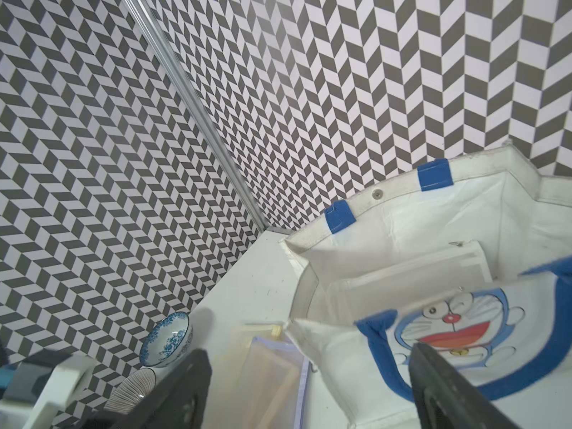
> Sideways adjustment for the blue handle seen at (563,315)? Roughly is fine.
Right: 8 in.
